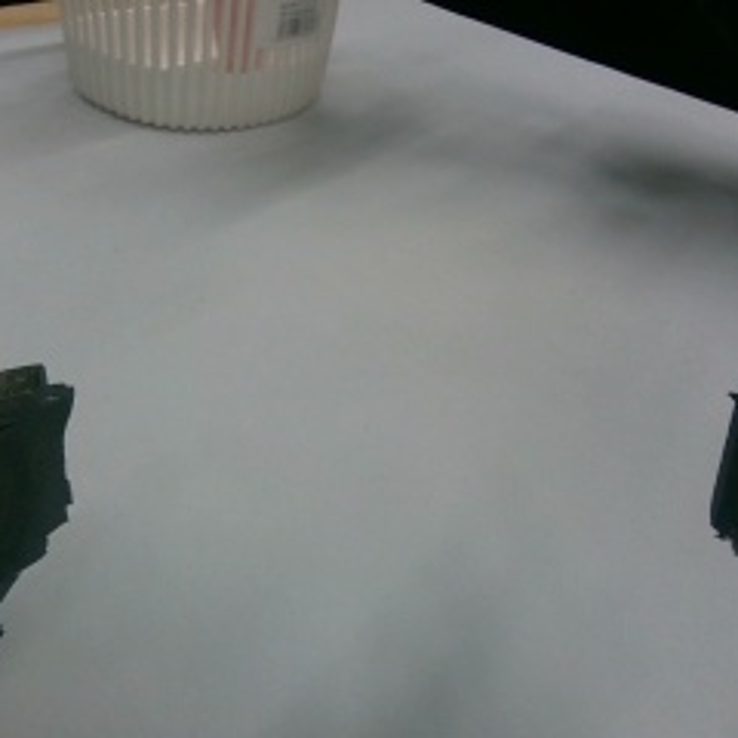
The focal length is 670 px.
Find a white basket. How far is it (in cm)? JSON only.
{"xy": [198, 72], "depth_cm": 32.2}
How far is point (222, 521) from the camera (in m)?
0.179
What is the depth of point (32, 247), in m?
0.255
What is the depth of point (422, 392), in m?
0.229
